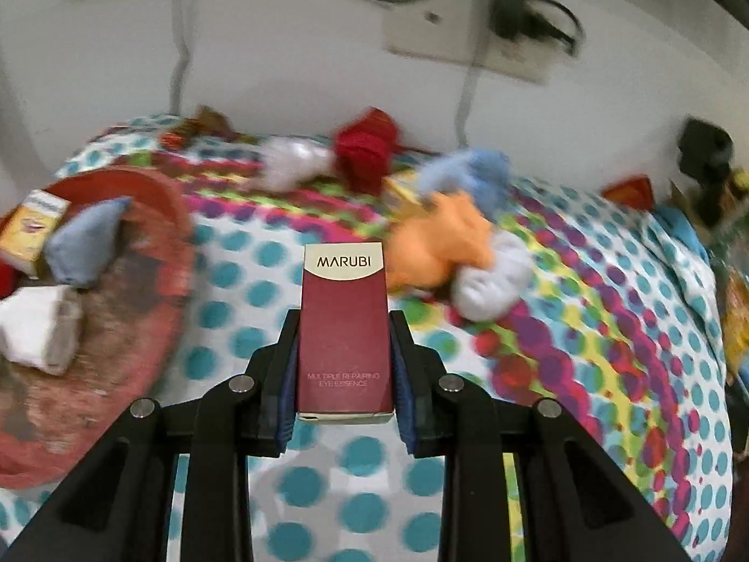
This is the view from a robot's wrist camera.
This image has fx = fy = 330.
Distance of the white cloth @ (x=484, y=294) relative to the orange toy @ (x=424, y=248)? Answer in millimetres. Around 49 mm
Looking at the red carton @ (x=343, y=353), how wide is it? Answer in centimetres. Around 2.8 cm
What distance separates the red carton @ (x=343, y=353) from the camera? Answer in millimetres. Around 96 mm
